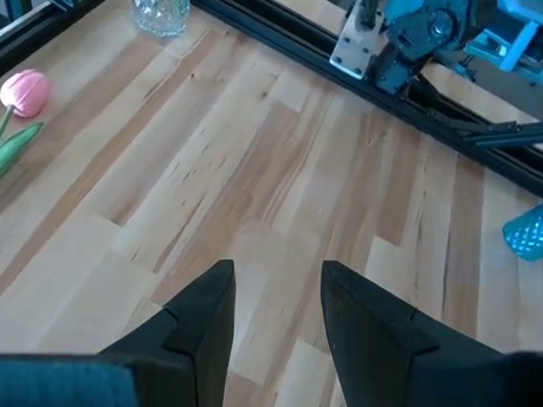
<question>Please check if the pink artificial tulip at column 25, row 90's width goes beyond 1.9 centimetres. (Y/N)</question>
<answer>Y</answer>
